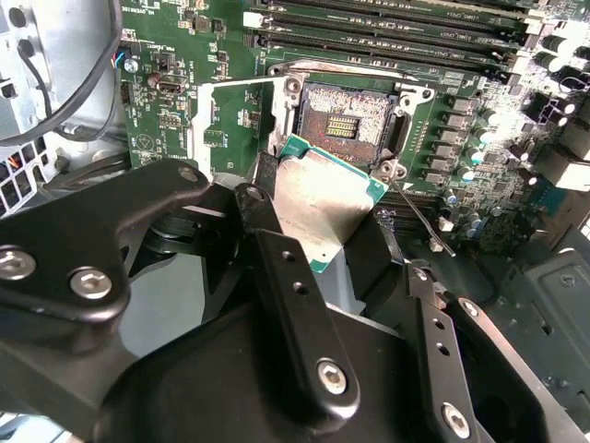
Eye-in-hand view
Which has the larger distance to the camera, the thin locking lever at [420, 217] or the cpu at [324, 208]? The thin locking lever
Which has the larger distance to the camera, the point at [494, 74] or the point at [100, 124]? The point at [100, 124]
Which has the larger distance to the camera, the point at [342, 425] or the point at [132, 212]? The point at [132, 212]
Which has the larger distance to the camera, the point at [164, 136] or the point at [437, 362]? The point at [164, 136]
